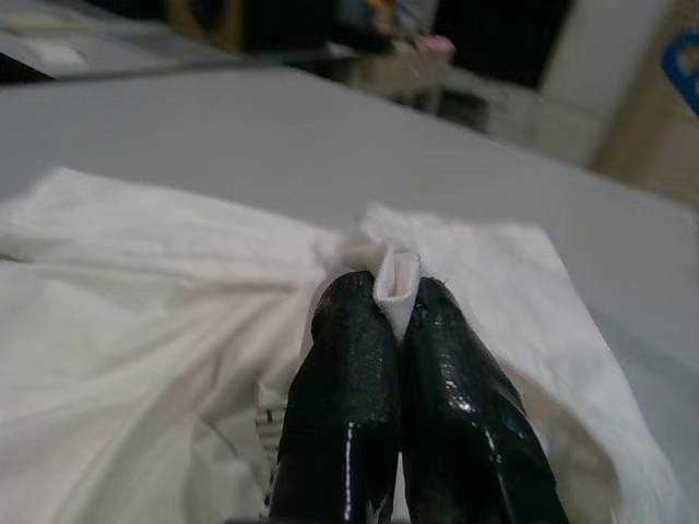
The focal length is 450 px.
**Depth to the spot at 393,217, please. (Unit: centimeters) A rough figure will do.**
40

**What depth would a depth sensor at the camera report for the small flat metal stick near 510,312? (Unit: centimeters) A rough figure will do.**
Not found.

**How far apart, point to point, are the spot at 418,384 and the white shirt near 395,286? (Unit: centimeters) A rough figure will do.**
2

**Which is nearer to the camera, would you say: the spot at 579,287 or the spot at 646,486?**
spot at 646,486

